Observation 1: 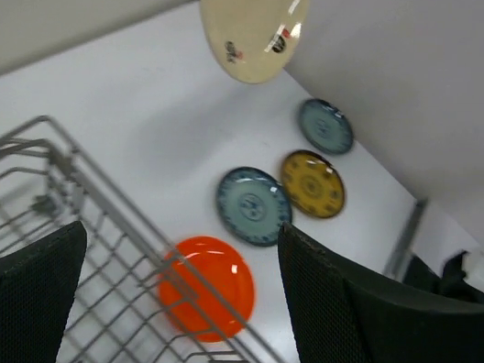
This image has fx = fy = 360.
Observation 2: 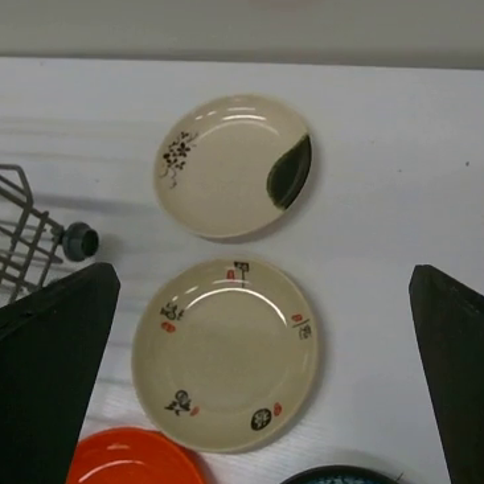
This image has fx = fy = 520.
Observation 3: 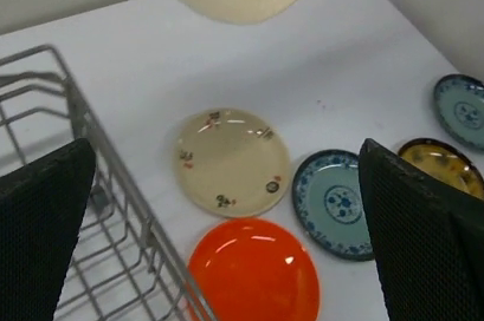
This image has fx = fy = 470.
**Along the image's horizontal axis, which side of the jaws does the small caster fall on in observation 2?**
left

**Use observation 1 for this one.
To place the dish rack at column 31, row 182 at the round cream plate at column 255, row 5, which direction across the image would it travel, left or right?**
right

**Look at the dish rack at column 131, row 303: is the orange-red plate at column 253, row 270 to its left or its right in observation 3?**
right

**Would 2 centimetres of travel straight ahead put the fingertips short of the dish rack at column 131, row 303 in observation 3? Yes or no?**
yes

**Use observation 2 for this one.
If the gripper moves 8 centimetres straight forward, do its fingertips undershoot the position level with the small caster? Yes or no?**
yes

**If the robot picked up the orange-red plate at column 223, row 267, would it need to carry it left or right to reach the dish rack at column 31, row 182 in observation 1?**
left

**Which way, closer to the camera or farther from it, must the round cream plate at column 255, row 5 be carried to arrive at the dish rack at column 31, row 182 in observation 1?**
farther

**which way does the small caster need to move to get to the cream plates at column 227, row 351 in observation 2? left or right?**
right

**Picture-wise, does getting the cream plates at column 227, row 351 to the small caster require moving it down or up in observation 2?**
up

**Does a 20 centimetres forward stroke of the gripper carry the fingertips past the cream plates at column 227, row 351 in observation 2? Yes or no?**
yes

